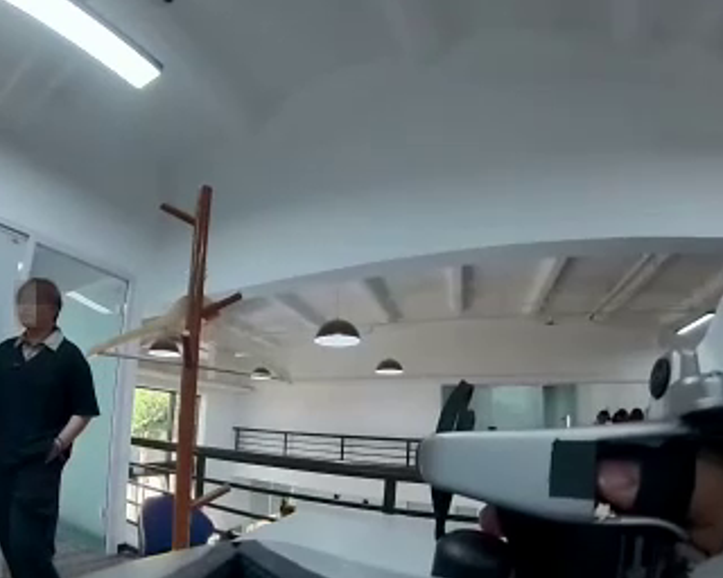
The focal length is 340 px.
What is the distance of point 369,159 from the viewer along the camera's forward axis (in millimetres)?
2457

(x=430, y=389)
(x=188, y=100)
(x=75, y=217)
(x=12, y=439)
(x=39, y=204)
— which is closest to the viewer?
(x=12, y=439)

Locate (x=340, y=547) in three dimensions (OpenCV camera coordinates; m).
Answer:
(-0.012, 0.877, 0.989)

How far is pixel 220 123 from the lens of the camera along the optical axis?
8.468ft

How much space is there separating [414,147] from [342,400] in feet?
17.76

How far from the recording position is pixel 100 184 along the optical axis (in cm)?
225.9

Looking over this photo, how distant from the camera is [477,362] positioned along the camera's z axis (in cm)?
636.3

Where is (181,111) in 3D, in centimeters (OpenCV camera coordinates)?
(-126.2, -146.4, 237.6)

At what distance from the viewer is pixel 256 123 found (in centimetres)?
281.4

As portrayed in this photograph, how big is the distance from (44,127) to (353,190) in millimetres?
2318

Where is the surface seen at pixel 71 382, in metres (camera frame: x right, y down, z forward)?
(-1.263, 0.371, 1.100)

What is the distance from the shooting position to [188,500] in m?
0.50

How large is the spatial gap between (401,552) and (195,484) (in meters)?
1.66

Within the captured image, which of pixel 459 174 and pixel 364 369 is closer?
pixel 459 174

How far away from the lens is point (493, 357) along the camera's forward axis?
6.34 m

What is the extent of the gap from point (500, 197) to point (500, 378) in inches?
190.13

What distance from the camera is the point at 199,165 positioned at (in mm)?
2878

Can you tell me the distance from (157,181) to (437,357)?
5.38 meters

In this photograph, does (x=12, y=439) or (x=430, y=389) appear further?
(x=430, y=389)

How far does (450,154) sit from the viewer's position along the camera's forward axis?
2.31m

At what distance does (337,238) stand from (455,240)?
0.71m

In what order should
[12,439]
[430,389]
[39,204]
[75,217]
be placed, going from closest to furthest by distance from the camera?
[12,439], [39,204], [75,217], [430,389]

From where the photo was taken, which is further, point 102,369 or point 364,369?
point 364,369
